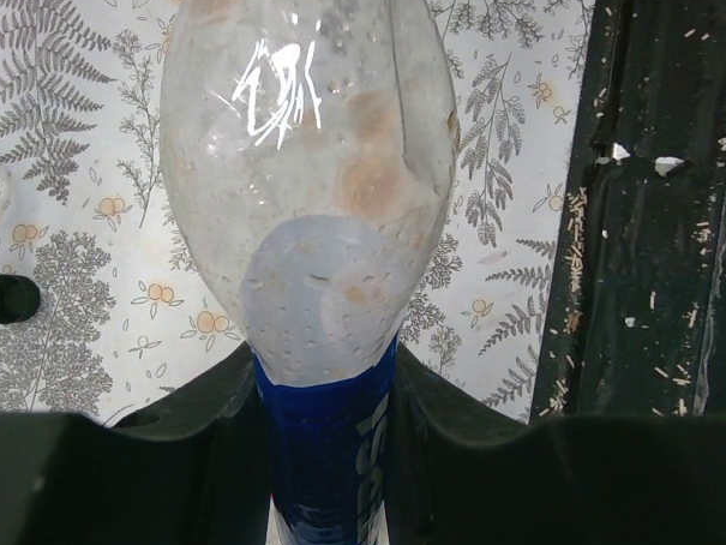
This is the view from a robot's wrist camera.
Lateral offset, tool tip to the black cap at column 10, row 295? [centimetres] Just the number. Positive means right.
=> -20.1
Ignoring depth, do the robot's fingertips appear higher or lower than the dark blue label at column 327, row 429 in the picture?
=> higher
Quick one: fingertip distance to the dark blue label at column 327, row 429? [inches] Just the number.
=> 2.4
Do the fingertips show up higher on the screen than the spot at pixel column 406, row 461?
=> yes
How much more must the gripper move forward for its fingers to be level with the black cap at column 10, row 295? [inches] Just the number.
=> 3.7
